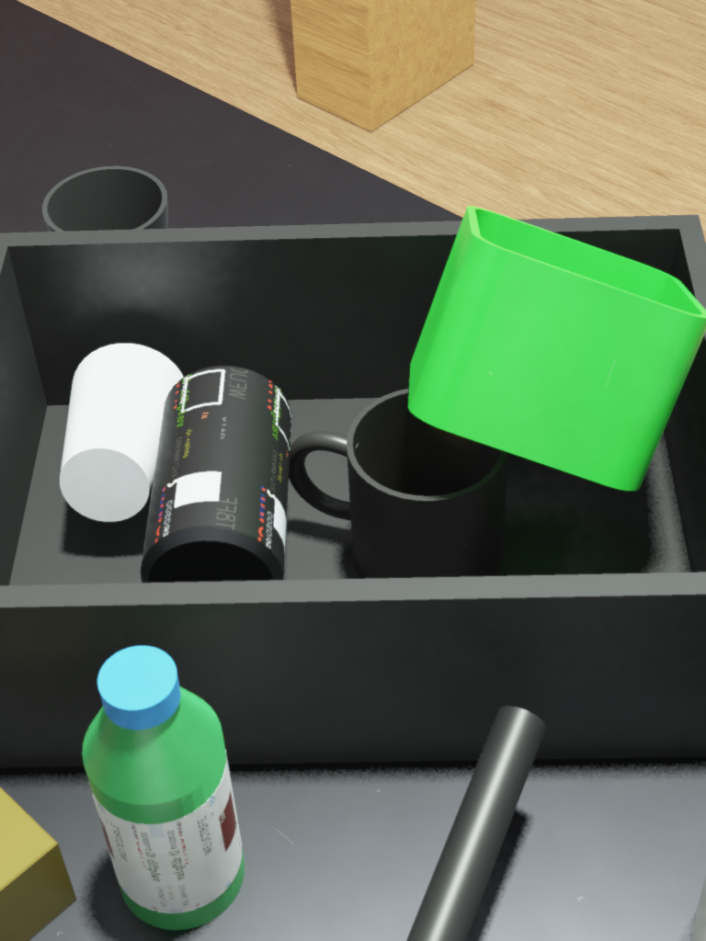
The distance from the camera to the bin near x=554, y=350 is 68 centimeters.
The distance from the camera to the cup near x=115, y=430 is 78 centimeters.
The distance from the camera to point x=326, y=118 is 248 centimeters.
